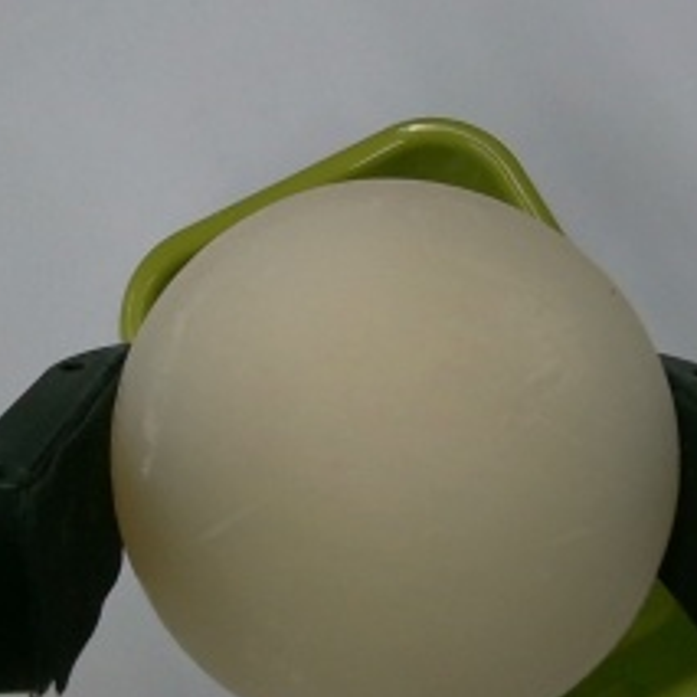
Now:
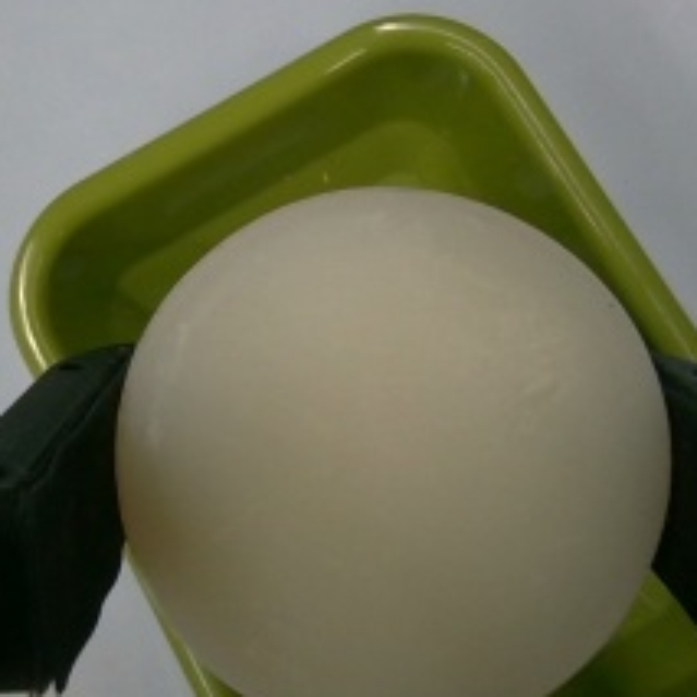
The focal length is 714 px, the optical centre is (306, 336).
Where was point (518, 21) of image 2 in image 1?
[518, 119]
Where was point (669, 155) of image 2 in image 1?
[636, 231]
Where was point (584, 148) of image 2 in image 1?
[568, 223]
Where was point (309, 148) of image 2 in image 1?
hidden
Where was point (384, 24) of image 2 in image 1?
[414, 125]
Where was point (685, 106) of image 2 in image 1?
[650, 193]
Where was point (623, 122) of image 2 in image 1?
[600, 203]
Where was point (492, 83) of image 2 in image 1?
[496, 173]
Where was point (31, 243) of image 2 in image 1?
[140, 277]
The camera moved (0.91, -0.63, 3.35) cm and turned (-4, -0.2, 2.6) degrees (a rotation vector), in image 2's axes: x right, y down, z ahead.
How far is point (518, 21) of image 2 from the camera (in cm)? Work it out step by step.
Match in image 1: (518, 119)
Lens distortion: small
Corrected for the turn = (518, 119) rotated by (4, 0.2, -2.6) degrees = (515, 53)
Shift in y = 53 − 21 = 32 px
Pixels from centre = 53 − 336 = -283 px
Depth = (focal length × move down − pixels from centre × move ahead) / shift = (714 × (-0.63) − (-283) × 3.35) / 32 = (-449.82 − (-948.05)) / 32 = 498.23 / 32 = 15.6 cm
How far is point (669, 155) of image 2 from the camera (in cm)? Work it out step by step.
Match in image 1: (636, 231)
Lens distortion: small
Corrected for the turn = (636, 231) rotated by (4, 0.2, -2.6) degrees = (637, 164)
Shift in x = 637 − 669 = -32 px
Pixels from centre = 637 − 306 = 331 px
Depth = (focal length × move right − pixels from centre × move ahead) / shift = (714 × 0.91 − 331 × 3.35) / (-32) = (649.74 − 1108.85) / (-32) = -459.11 / (-32) = 14.3 cm
